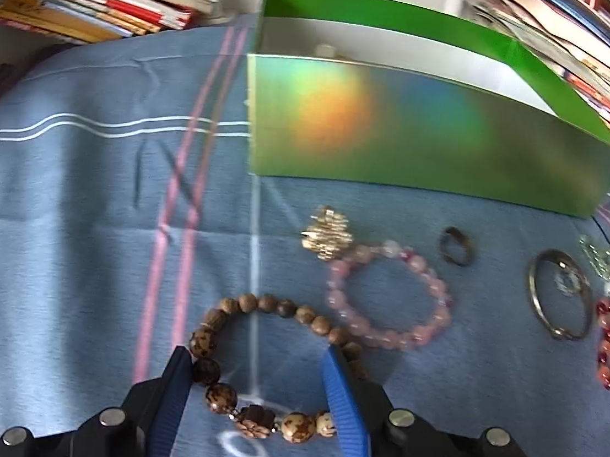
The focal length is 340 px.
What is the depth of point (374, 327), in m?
0.14
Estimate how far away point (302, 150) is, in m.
0.17
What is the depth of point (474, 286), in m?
0.14
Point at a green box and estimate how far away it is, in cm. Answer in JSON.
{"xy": [431, 120], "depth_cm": 13.8}
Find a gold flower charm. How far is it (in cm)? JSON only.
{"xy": [327, 237], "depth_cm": 14.7}
